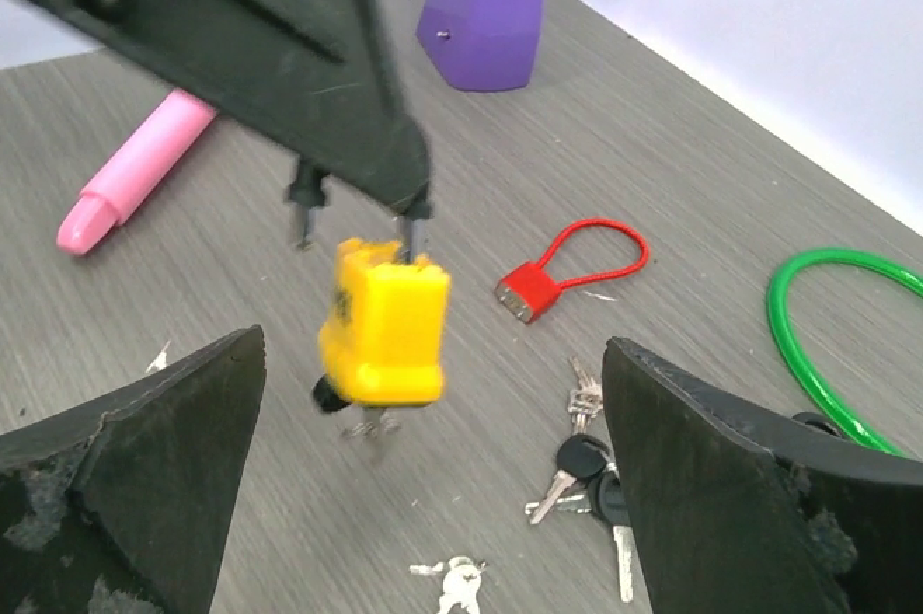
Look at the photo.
Q1. Taking error as where the robot ended minus where it should be, in image x increasing rightward: if it should be at the thin key seen at 581,459 but ended at the yellow padlock, is the error positive or negative?
A. positive B. negative
A1. B

Q2. Suppose a robot labels objects in order along a horizontal pass, and the thin key seen at 581,459 gets a later label than the yellow padlock. Did it start at the right or left?
A. left B. right
A2. A

Q3. If a portrait-mode effect kept the foreground crisp and blurred the background, which of the thin key seen at 581,459 or the yellow padlock would end up blurrier?
A. the yellow padlock B. the thin key
A3. B

Q4. Taking the top-left corner as the origin, which would have the minimum y pixel coordinate, the thin key seen at 581,459 or the yellow padlock?
A. the thin key B. the yellow padlock
A4. B

